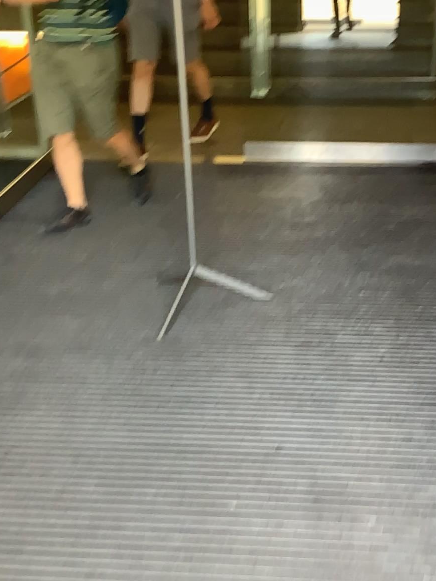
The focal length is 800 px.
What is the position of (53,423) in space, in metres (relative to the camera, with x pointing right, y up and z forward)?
(-0.50, -0.41, 2.50)

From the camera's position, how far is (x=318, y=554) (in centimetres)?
195

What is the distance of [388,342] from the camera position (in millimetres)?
2860

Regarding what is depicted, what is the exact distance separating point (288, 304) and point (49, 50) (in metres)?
1.74

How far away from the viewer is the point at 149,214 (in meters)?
4.11

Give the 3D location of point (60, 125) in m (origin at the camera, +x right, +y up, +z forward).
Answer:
(-0.76, 0.80, 3.90)

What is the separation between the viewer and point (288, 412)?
2.50 m

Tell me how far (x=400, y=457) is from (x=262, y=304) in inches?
41.4

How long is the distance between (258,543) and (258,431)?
47 cm

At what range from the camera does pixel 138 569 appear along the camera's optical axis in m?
1.94

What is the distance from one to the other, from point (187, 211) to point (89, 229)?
92 centimetres

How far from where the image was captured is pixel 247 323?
3035 mm

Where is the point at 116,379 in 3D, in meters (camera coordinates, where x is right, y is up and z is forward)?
(-0.34, -0.30, 2.72)

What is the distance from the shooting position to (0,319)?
3.14 metres

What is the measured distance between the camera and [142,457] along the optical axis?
2.33 metres

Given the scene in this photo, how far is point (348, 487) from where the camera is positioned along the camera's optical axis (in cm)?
216
